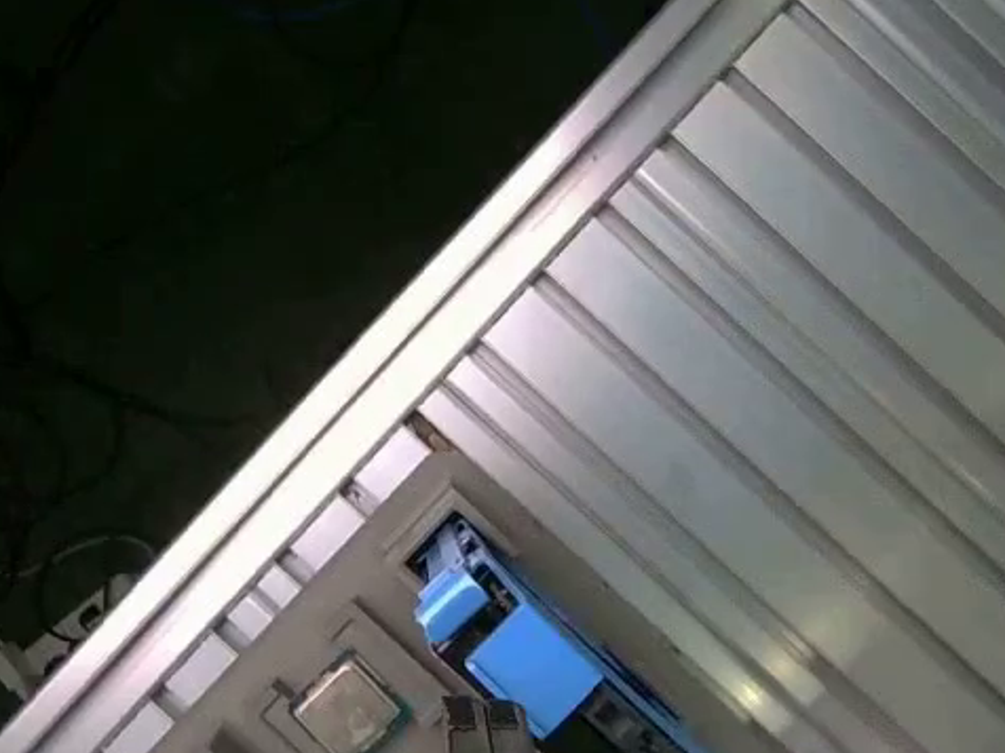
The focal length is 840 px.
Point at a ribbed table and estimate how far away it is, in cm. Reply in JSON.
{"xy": [847, 321], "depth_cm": 35.4}
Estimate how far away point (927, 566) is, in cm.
35.4
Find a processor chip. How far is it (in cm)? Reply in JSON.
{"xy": [343, 709], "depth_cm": 33.3}
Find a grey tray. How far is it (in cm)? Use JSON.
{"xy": [245, 701], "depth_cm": 34.4}
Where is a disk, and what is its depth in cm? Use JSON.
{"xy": [520, 661], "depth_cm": 19.4}
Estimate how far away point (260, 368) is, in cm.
118.1
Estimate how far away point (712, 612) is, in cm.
35.4
